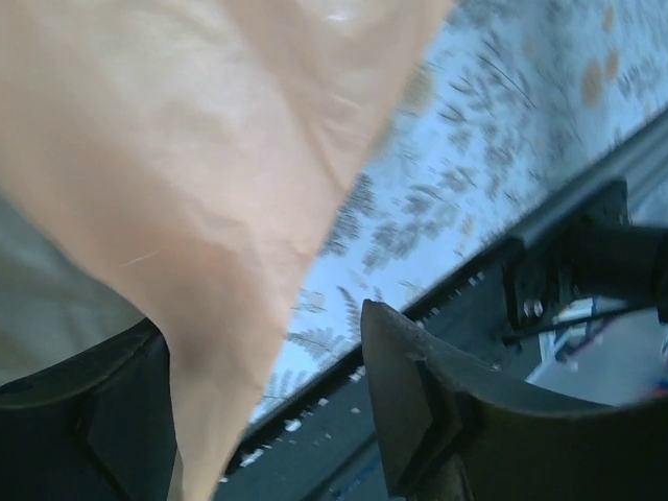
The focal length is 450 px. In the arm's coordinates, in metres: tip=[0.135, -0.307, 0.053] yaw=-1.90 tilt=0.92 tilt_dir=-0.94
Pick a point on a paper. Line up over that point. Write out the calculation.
Paper: pixel (167, 122)
Spot straight below the gripper: (219, 287)
Gap right in the picture ≈ -0.019 m
Gap up in the picture ≈ 0.063 m
Picture right, in the arm's axes = (cos(yaw), sin(yaw)) = (cos(-1.90), sin(-1.90)) = (-0.323, -0.946)
Picture up, in the arm's axes = (-sin(yaw), cos(yaw)) = (0.946, -0.323)
Move = gap right · picture right + gap up · picture up = -0.019 · (-0.323, -0.946) + 0.063 · (0.946, -0.323) = (0.066, -0.002) m
Target = tip + move = (0.135, -0.307) + (0.066, -0.002) = (0.201, -0.309) m
Distance to move = √(0.066² + (-0.002)²) = 0.066 m
Lined up to begin with (within 0.02 m)? 0.066 ≥ 0.02, so no
